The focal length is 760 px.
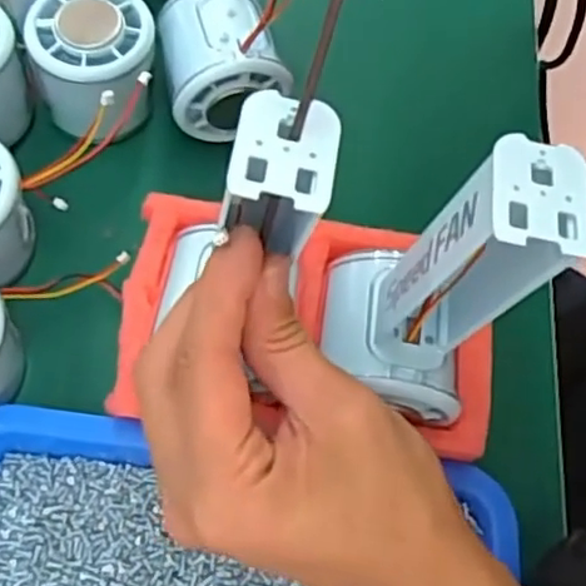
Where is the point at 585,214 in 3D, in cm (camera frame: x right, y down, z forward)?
(7.2, -2.0, 19.6)

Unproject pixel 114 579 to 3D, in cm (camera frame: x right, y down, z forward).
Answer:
(-6.8, 10.9, 29.0)

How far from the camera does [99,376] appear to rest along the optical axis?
0.353m

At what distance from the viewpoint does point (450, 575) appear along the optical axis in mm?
214

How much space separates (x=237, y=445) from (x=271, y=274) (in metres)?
0.047

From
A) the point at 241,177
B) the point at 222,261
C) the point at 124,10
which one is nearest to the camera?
the point at 241,177

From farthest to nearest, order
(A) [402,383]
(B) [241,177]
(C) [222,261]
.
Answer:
(A) [402,383]
(C) [222,261]
(B) [241,177]

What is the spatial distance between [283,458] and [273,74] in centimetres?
19.9

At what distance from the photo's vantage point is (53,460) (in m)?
0.299

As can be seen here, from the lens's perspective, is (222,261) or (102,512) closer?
(222,261)

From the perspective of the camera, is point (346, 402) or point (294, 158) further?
point (346, 402)

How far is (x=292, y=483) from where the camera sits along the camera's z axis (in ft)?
0.647

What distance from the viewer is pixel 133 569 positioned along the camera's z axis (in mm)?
293

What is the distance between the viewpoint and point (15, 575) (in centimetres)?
28.2

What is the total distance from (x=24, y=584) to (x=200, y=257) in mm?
139

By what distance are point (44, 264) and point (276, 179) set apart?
188 millimetres

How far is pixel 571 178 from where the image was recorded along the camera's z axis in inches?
7.87

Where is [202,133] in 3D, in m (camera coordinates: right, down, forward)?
(-0.044, -0.078, 0.365)

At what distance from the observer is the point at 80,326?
1.145ft

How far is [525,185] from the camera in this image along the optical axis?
7.75 inches

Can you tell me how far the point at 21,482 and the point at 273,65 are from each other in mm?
206

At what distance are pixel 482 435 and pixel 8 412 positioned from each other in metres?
0.181

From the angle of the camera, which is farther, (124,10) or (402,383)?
(124,10)
